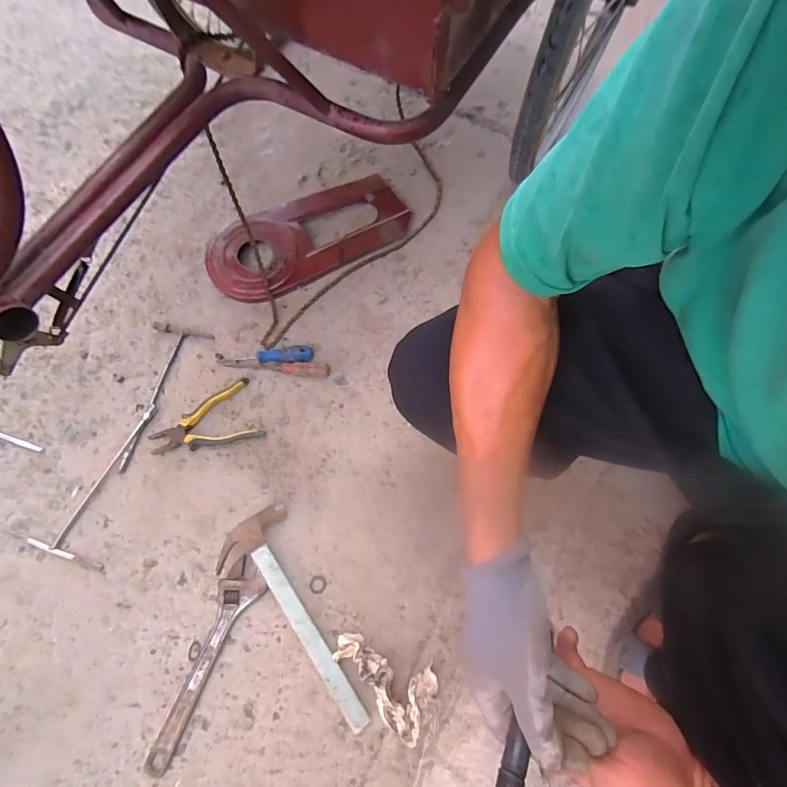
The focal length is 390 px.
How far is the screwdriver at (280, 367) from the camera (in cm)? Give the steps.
Edges: (219, 364), (330, 368)
True size across the view ≈ 20.6 cm
Size in pixels = √((330 − 219)² + (368 − 364)²) = 111 px
Depth = focal length × true size ÷ size in pixels = 390 × 20.6 ÷ 111 = 72.4 cm
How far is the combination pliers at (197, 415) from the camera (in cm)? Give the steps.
Edges: (152, 453), (248, 379)
True size across the view ≈ 21.5 cm
Size in pixels = √((248 − 152)² + (453 − 379)²) = 121 px
Depth = focal length × true size ÷ size in pixels = 390 × 21.5 ÷ 121 = 69.3 cm
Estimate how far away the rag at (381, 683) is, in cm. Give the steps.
Edges: (333, 653), (436, 697)
True size across the view ≈ 15.5 cm
Size in pixels = √((436 − 333)² + (697 − 653)²) = 112 px
Depth = focal length × true size ÷ size in pixels = 390 × 15.5 ÷ 112 = 54.0 cm
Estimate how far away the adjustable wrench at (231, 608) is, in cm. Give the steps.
Edges: (256, 567), (144, 768)
True size across the view ≈ 34.0 cm
Size in pixels = √((256 − 144)² + (768 − 567)²) = 230 px
Depth = focal length × true size ÷ size in pixels = 390 × 34.0 ÷ 230 = 57.7 cm
